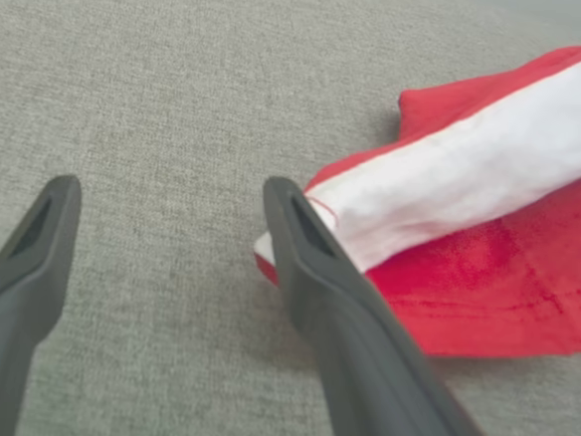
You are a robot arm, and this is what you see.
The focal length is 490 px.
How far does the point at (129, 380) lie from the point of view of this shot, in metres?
0.120 metres.
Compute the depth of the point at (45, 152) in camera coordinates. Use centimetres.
14.1 centimetres.
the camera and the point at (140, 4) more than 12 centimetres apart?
Yes.
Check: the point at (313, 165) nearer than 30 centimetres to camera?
Yes.
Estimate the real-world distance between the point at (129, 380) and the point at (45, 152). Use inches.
2.9 inches.
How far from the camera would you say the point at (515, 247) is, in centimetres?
16.2 centimetres.
